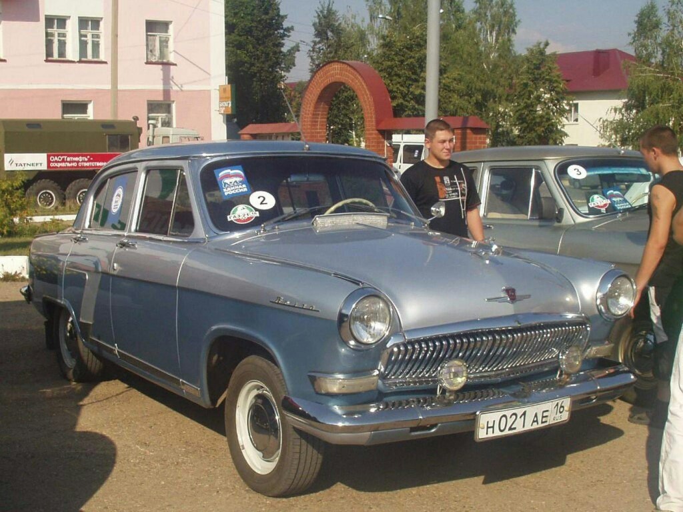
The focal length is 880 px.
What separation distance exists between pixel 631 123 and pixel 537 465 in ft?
110

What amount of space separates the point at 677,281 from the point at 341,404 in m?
2.57

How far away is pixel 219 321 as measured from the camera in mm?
4383

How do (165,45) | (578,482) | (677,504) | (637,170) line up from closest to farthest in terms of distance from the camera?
(677,504), (578,482), (637,170), (165,45)

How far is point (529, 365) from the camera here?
4219mm

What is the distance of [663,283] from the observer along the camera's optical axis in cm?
534

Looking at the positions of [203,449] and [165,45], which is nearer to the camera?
[203,449]

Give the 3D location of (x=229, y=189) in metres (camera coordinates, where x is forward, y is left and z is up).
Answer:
(5.02, 0.64, 0.38)

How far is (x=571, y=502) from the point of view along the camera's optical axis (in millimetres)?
4219

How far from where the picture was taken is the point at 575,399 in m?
4.20

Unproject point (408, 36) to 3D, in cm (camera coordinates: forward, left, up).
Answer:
(4097, -312, 1024)

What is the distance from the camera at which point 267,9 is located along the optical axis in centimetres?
7062

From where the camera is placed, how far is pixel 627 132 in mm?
36125

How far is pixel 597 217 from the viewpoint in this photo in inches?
270

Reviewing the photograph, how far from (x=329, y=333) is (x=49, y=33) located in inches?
1343

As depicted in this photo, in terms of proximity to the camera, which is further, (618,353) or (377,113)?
(377,113)

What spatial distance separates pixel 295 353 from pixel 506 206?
405cm

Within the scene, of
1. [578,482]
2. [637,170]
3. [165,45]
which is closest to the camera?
[578,482]

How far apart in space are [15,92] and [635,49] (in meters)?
26.8

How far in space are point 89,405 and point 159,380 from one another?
124 centimetres

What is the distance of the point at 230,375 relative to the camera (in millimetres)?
4672

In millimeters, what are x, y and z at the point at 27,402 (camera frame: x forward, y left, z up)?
(6133, 2189, -1021)

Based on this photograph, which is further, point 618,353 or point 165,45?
point 165,45
